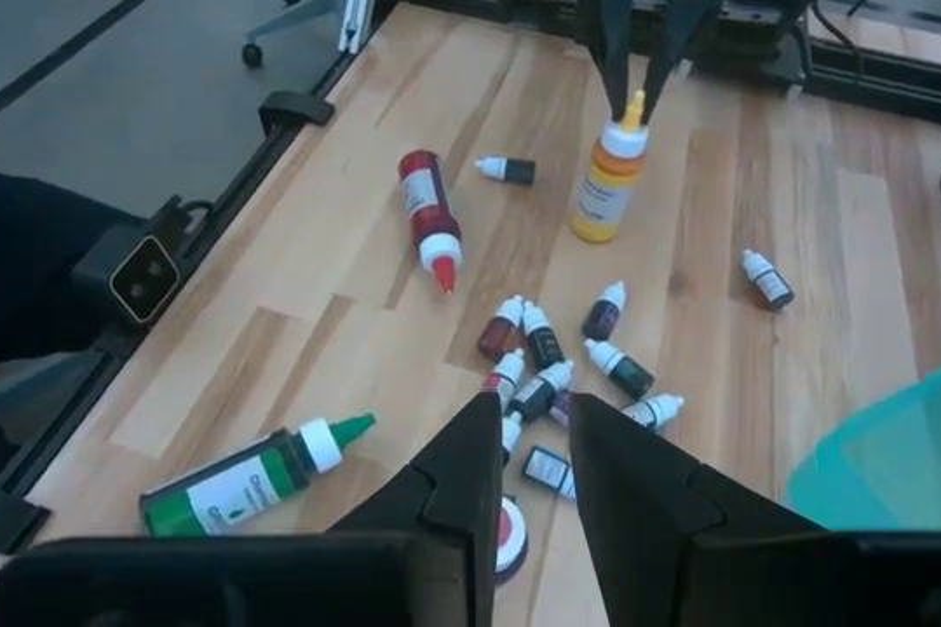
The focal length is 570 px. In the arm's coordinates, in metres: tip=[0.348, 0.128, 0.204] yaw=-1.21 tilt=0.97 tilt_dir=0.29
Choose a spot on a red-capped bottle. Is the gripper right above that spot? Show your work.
Red-capped bottle: pixel (513, 539)
Spot straight below the gripper: (462, 595)
Gap right in the picture ≈ 0.014 m
Gap up in the picture ≈ 0.005 m
Picture right, in the arm's axes = (cos(yaw), sin(yaw)) = (cos(-1.21), sin(-1.21)) = (0.353, -0.936)
Picture up, in the arm's axes = (-sin(yaw), cos(yaw)) = (0.936, 0.353)
Move = gap right × picture right + gap up × picture up = 0.014 × (0.353, -0.936) + 0.005 × (0.936, 0.353) = (0.010, -0.011) m
New position = tip + move = (0.348, 0.128) + (0.010, -0.011) = (0.358, 0.117) m
Length of the move = √(0.010² + (-0.011)²) = 0.015 m
Lined up (within 0.02 m)? 0.015 < 0.02, so yes
